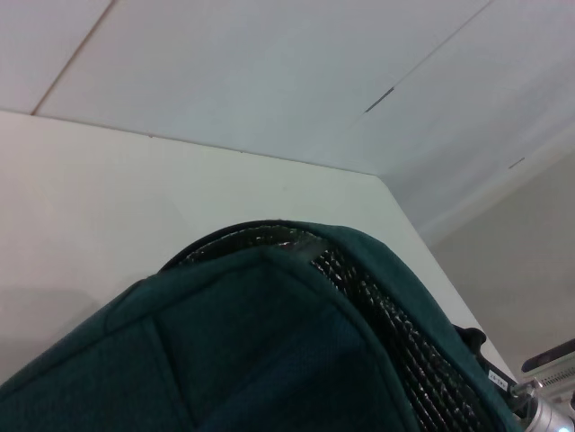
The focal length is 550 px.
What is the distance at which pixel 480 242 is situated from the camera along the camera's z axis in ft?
5.403

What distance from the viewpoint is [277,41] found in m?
0.466

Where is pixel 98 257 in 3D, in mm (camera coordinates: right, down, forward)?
(-125, 27, 377)

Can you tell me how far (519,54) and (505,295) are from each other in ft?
3.432

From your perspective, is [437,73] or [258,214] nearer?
[258,214]

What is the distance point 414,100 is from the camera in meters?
0.706

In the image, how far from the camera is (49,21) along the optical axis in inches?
13.52

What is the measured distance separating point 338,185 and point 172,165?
31.5cm

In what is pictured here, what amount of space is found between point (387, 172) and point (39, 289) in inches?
26.45

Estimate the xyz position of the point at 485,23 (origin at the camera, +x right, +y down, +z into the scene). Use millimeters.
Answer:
(227, -217, 617)

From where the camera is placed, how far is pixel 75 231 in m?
0.375

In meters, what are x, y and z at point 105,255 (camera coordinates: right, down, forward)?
(-0.123, 0.025, 0.383)

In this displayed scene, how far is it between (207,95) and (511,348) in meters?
1.440

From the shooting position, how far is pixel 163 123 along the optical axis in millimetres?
492

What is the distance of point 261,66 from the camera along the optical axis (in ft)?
1.591

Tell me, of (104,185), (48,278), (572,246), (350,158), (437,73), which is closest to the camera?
(48,278)

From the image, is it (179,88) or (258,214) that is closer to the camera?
(179,88)

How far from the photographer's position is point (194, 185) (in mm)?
508

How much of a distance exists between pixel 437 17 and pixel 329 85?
12.5cm

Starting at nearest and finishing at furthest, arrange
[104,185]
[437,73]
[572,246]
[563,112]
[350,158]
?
1. [104,185]
2. [437,73]
3. [350,158]
4. [563,112]
5. [572,246]

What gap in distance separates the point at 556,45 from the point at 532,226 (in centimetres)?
91.2

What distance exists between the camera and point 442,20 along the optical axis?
564mm

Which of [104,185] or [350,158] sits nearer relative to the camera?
[104,185]
